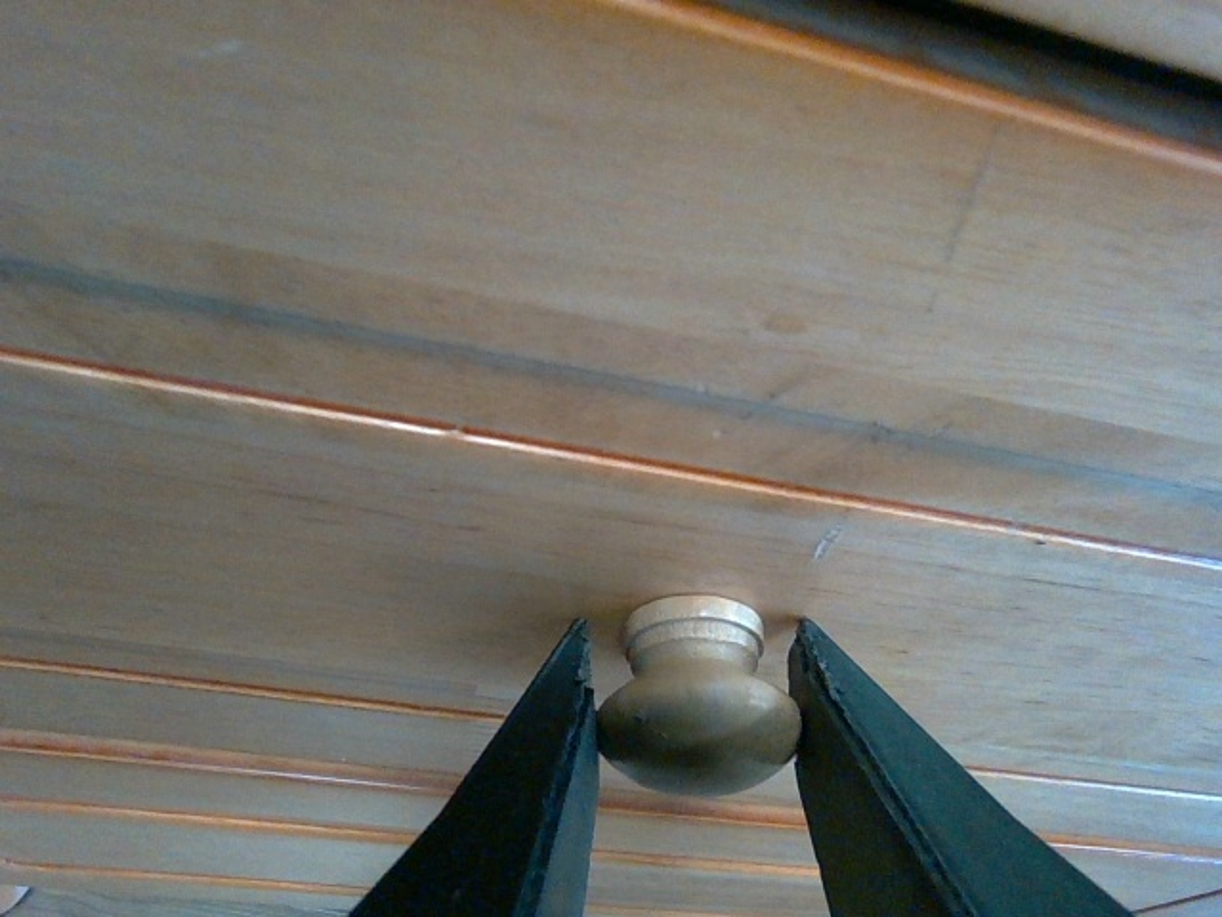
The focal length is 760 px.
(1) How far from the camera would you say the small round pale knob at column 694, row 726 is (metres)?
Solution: Around 0.083 m.
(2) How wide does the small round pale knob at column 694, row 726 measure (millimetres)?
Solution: Around 20 mm.
